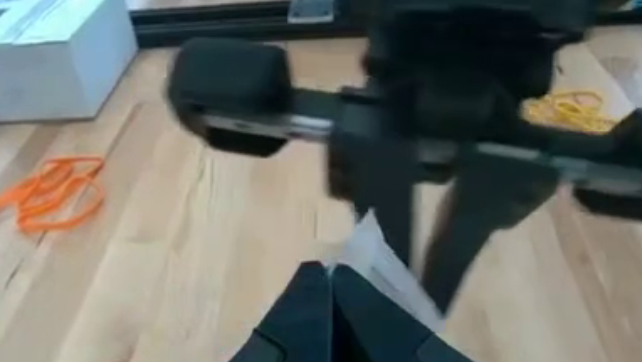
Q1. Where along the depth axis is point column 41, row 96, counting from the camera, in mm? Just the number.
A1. 481

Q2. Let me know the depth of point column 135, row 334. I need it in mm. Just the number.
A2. 305

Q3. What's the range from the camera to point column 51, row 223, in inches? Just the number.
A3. 14.9

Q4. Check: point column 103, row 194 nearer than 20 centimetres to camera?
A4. nope

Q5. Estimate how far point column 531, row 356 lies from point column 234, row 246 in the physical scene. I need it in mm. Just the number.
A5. 187

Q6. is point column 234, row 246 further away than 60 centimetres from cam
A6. nope

